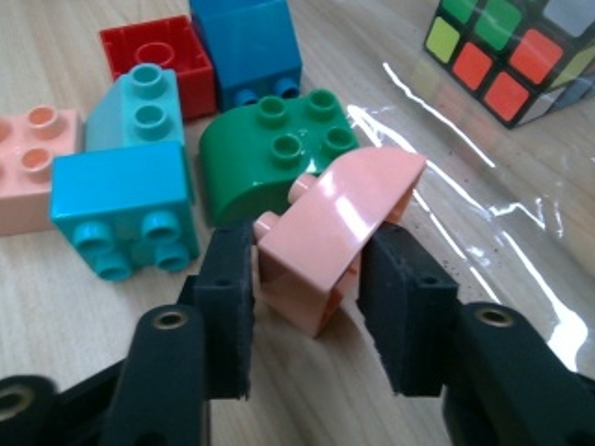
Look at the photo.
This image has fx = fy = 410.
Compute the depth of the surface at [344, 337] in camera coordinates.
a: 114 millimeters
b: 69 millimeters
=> a: 114 millimeters
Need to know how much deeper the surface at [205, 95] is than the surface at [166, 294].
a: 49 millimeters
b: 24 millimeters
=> b: 24 millimeters
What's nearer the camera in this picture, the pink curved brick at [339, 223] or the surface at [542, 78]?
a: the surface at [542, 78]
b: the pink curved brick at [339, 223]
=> b: the pink curved brick at [339, 223]
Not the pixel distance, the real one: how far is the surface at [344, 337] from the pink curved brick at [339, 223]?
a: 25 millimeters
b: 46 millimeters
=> b: 46 millimeters
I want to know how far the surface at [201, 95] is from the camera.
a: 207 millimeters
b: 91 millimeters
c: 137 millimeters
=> c: 137 millimeters
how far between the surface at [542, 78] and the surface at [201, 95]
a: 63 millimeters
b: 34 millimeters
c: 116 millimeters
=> c: 116 millimeters
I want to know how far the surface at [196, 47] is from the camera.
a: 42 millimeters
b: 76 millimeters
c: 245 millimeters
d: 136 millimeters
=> d: 136 millimeters
